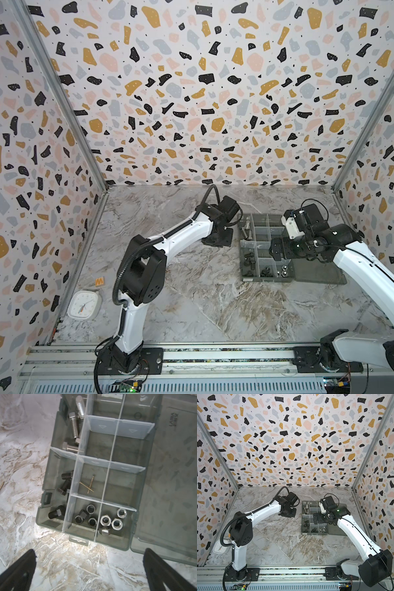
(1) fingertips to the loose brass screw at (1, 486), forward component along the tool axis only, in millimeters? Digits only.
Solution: 214
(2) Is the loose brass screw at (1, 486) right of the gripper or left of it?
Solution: left
